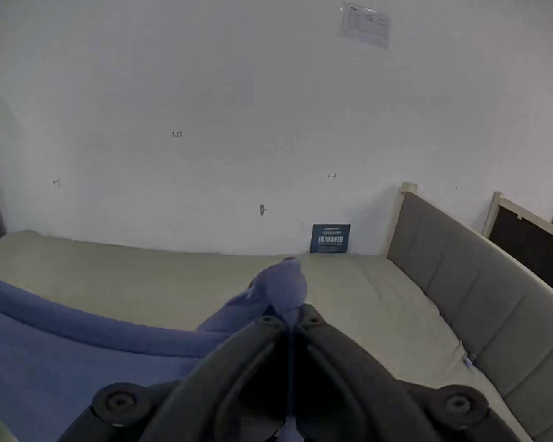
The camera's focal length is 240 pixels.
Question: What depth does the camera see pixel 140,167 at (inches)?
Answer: 32.9

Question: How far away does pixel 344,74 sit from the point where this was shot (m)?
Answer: 0.767

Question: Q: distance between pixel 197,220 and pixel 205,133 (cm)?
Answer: 34.8

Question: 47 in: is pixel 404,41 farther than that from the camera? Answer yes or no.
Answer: no

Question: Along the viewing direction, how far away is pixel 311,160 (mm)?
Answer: 901

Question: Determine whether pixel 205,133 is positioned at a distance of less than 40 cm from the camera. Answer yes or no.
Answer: no

